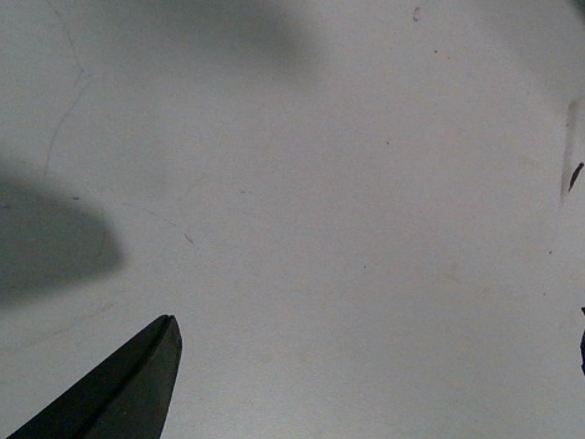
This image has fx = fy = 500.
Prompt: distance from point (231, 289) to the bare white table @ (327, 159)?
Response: Close to 4.3 centimetres.

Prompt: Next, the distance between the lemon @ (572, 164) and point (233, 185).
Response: I don't see the lemon anywhere in the frame.

